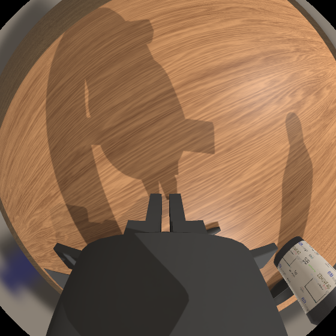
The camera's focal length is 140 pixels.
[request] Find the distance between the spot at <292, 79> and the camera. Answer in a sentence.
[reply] The depth is 9.5 centimetres.
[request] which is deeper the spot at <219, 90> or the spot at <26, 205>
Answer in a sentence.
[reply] The spot at <26, 205> is the farther one.
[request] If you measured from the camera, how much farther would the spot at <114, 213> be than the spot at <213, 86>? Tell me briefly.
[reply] Something like 2.9 centimetres.
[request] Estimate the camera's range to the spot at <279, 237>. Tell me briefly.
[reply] Approximately 13.1 centimetres.
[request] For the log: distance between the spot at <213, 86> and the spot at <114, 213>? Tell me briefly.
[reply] About 16.9 centimetres, straight-line.
